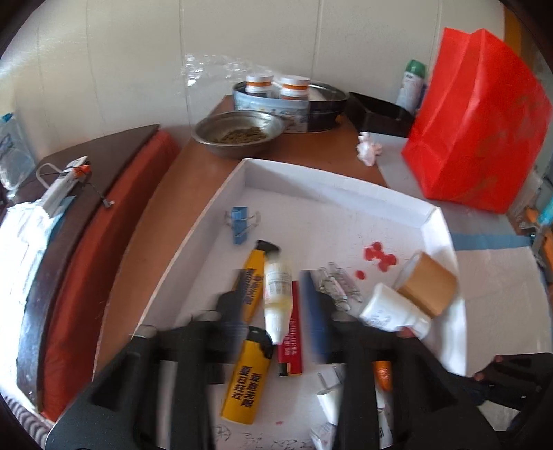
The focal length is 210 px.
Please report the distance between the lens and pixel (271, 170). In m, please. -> Approx. 0.246 m.
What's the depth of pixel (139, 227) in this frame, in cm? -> Approx. 21.5 cm.
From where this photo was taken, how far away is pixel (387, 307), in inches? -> Approx. 5.4 in.
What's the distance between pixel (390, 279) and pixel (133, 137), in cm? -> Approx. 75.3 cm.
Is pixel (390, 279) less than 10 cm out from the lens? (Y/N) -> N.
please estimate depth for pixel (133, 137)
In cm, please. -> Approx. 53.8 cm.
